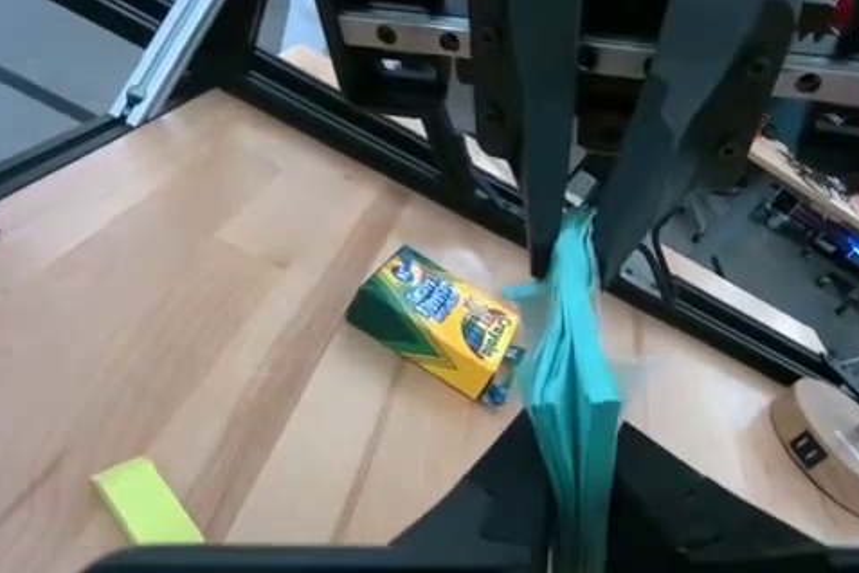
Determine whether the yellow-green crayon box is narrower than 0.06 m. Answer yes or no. No.
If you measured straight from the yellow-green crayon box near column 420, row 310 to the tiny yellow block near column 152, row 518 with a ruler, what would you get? 0.180 m.
